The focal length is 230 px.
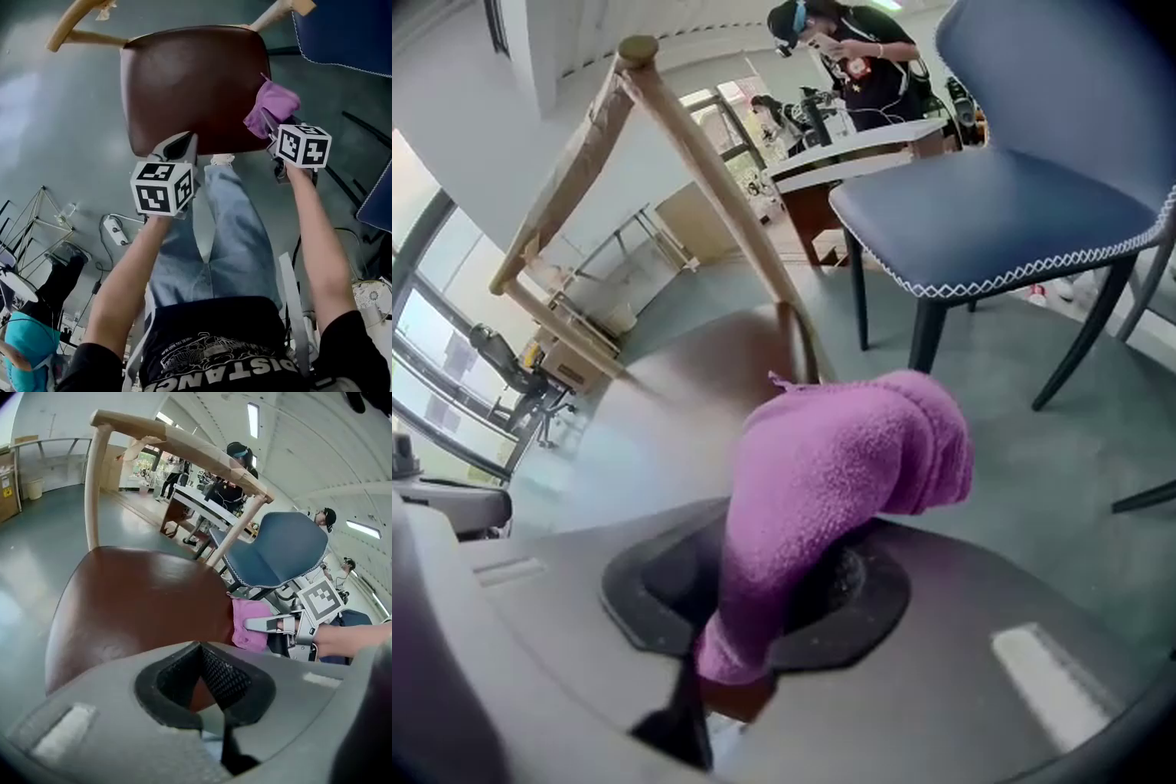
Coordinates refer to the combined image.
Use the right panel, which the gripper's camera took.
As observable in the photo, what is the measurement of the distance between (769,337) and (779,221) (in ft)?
9.809

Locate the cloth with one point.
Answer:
[831,476]

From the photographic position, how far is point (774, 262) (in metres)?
0.201

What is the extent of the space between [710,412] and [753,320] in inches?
4.15

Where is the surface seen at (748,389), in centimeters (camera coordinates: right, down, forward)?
(-2.8, -0.2, 18.0)

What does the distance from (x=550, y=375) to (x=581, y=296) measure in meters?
0.822

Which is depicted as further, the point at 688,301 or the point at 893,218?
the point at 688,301

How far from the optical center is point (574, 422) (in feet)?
4.780

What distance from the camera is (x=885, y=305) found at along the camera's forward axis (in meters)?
0.720

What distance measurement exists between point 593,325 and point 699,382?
241.1cm

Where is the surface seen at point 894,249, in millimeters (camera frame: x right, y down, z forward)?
(106, -132, 189)

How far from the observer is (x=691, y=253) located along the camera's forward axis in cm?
227.3

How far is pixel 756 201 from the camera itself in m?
2.551

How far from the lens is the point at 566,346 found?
1351 millimetres

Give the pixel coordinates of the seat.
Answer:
(680, 398)

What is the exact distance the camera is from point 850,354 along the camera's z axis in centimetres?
67.7

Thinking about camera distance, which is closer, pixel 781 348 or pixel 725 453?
pixel 725 453

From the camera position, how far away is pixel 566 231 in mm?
1380

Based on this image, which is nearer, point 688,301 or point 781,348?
point 781,348
